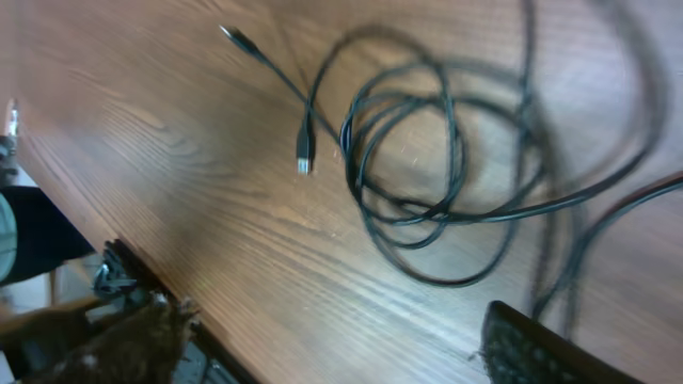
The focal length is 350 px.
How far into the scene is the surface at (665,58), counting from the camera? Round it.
19 cm
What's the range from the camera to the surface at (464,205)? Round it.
25 cm
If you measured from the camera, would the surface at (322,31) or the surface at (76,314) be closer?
the surface at (322,31)
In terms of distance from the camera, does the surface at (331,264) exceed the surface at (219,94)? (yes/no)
no
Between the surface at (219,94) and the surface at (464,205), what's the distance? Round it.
28 cm
